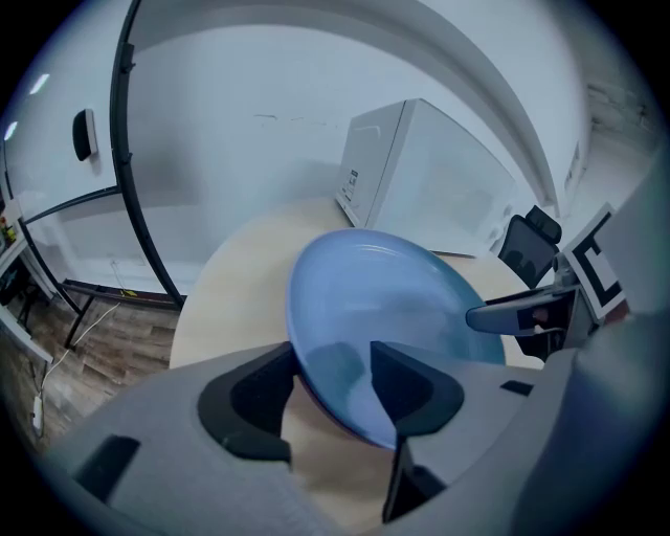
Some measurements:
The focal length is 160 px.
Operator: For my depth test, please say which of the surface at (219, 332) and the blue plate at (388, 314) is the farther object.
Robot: The blue plate at (388, 314), I'd say.
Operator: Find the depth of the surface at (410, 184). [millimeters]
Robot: Approximately 210 mm.
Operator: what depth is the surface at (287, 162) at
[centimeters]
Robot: Around 48.6 cm.
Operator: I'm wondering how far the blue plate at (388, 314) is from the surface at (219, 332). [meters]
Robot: Roughly 0.160 m.
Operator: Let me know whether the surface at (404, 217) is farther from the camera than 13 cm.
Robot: Yep
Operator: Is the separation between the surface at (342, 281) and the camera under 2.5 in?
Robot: Nope
